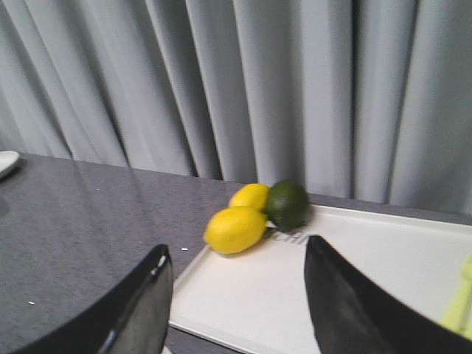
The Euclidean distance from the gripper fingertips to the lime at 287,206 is 410 millimeters.
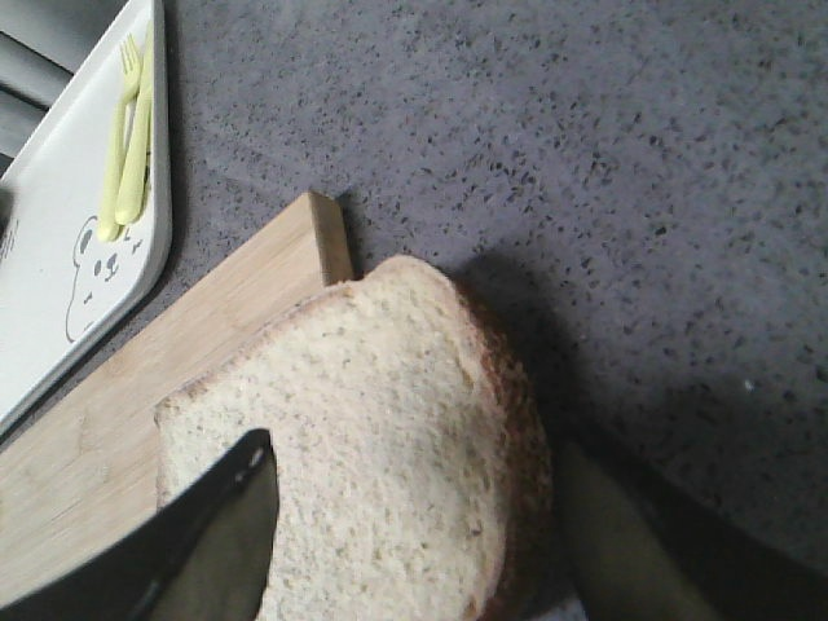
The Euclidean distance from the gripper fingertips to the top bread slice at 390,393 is 49 millimeters.
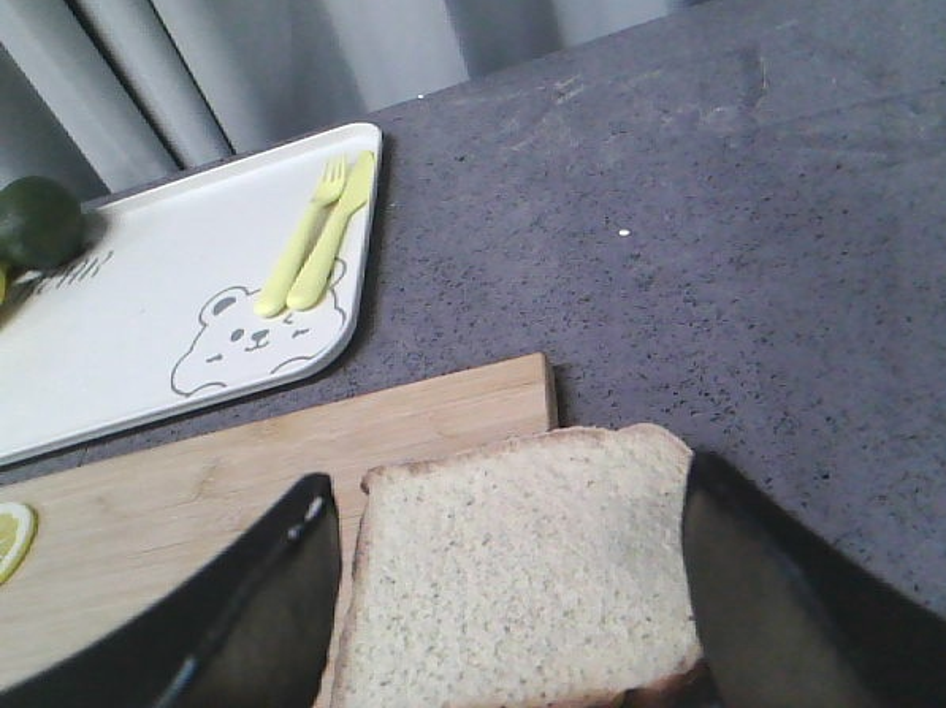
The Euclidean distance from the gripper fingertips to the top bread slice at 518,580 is 168 millimeters.
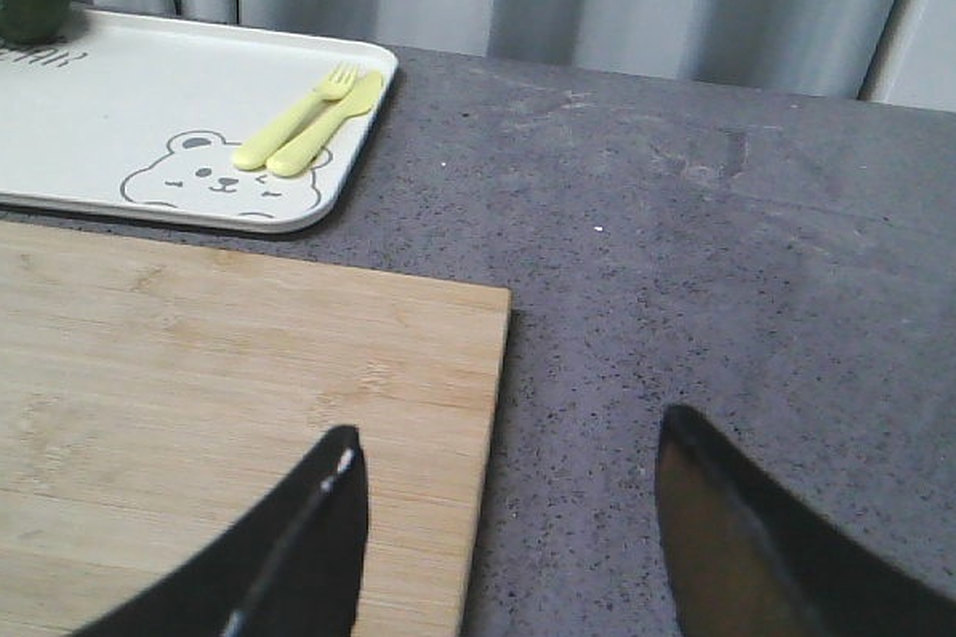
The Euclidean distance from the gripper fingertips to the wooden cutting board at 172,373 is 262 millimeters.
